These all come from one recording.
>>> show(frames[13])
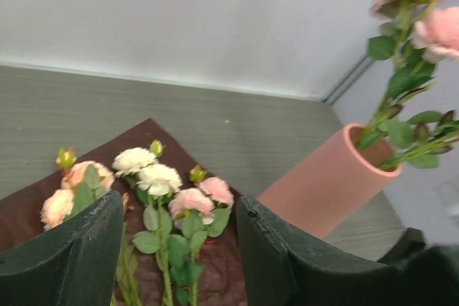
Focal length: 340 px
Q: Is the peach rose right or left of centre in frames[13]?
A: right
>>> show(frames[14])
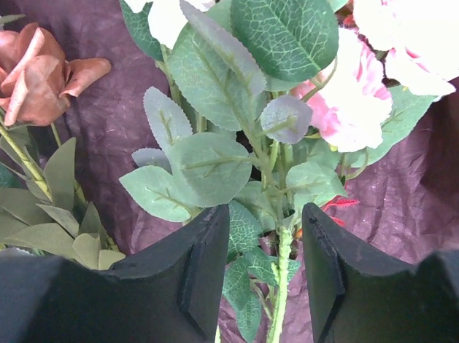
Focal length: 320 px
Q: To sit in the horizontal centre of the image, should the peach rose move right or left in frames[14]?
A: right
